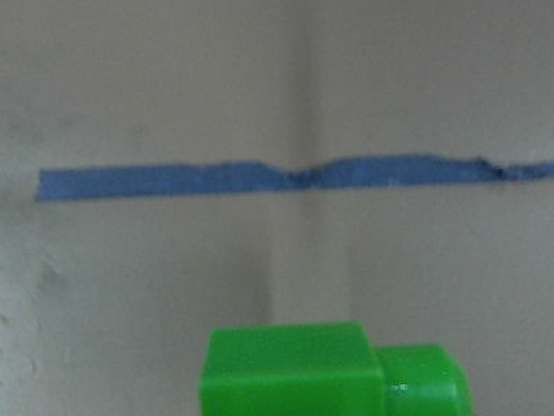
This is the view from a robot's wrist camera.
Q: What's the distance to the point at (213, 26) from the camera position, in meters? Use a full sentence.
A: The point at (213, 26) appears at a camera distance of 0.223 m.
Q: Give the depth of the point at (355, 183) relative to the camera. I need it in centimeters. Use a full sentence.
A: The point at (355, 183) lies at roughly 22.8 cm from the camera.
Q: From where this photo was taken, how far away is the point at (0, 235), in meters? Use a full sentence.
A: The camera sees the point at (0, 235) at a depth of 0.232 m.
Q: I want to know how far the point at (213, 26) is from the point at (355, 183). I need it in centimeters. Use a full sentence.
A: The point at (213, 26) and the point at (355, 183) are 7.4 cm apart.
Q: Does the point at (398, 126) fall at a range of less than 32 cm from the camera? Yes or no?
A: yes
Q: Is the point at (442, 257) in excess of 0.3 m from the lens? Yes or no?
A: no
